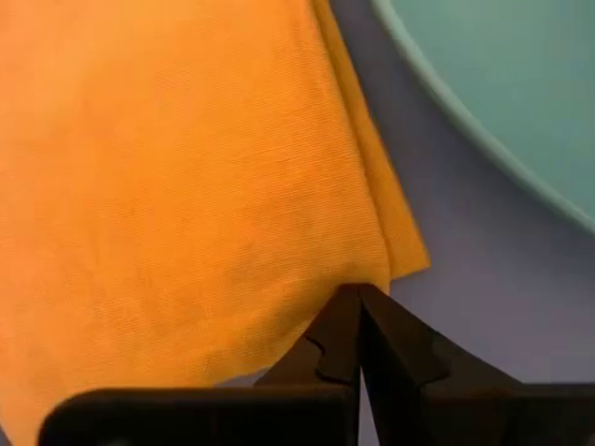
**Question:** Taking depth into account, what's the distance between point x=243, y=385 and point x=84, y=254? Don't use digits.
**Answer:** Two inches

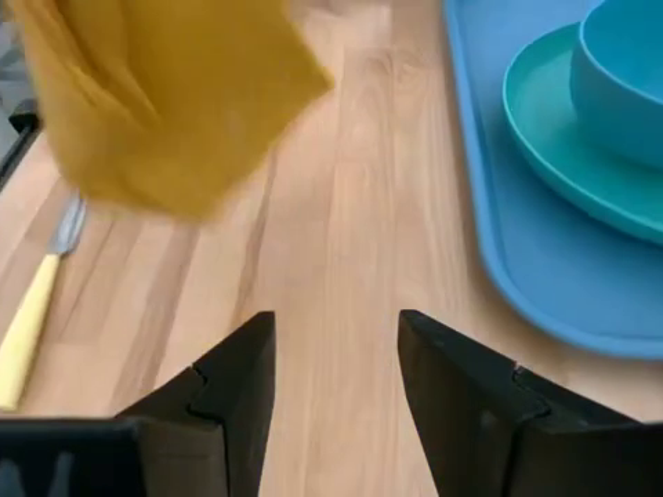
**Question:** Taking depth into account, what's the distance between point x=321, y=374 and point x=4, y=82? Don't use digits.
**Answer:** Ninety-three inches

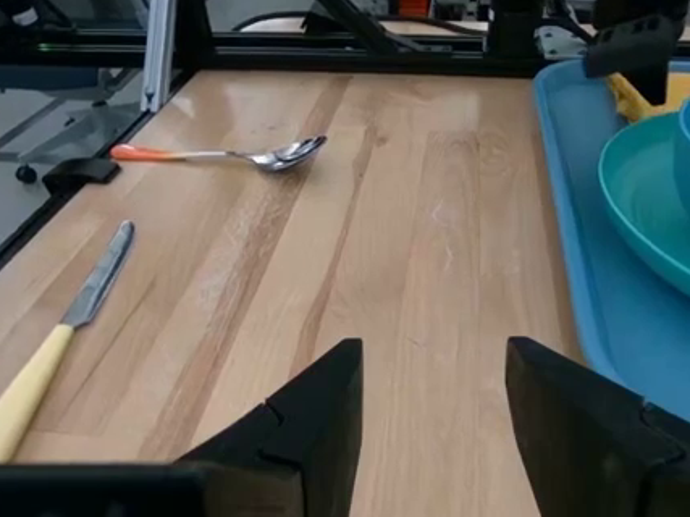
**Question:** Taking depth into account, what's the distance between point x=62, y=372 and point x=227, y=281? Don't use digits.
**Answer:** Four inches

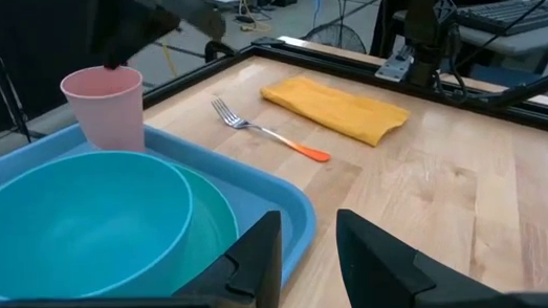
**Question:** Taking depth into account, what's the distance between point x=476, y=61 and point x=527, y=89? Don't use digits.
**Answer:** Twelve inches

